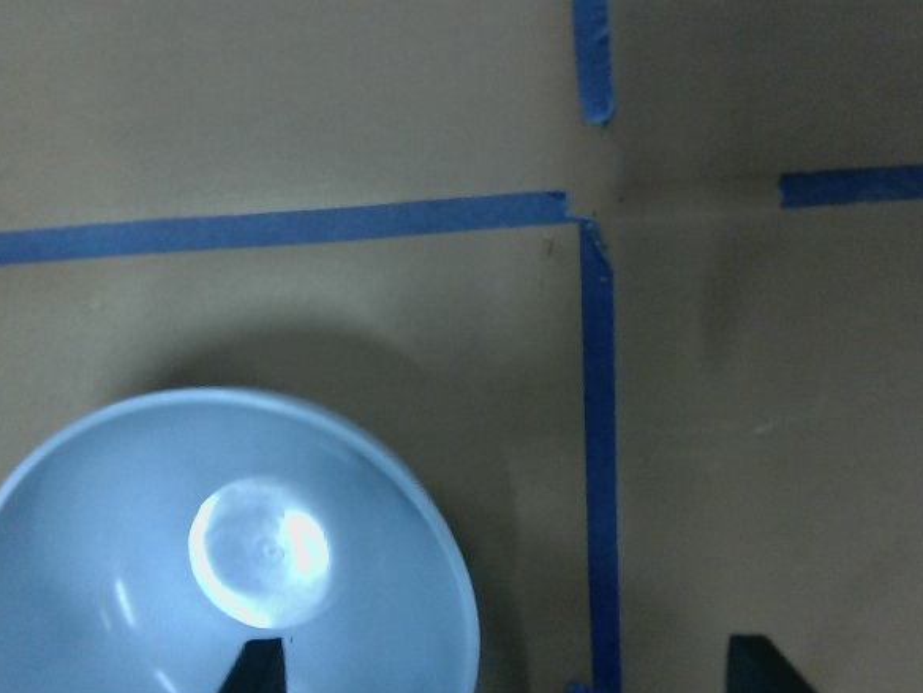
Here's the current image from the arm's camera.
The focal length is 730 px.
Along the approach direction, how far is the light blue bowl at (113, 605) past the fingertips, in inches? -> About 2.7 inches
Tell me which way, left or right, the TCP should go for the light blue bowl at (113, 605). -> Left
